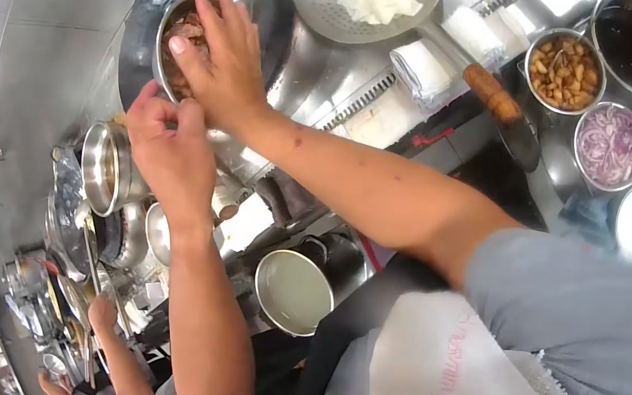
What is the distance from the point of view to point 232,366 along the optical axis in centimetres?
30.8

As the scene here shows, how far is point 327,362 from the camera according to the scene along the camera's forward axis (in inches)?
11.95

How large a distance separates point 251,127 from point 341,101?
372 millimetres

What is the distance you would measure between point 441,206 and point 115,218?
3.377ft

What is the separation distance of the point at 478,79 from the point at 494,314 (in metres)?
0.302

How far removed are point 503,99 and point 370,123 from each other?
259mm

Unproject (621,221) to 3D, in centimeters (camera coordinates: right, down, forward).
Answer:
(42.8, 2.9, 33.4)

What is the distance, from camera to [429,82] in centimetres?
43.7

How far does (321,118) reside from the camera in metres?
0.689

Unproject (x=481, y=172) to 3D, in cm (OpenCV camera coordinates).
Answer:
(66.6, -10.4, 126.2)

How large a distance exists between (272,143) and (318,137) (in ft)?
0.145

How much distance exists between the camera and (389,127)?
1.834 ft

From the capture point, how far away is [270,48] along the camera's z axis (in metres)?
0.588

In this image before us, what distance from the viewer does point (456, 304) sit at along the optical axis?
194 mm

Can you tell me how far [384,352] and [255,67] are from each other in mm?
294

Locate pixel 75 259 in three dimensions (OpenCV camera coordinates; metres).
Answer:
(-0.966, 0.236, 1.101)

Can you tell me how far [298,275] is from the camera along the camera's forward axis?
937 mm

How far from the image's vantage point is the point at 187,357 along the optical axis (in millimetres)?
293
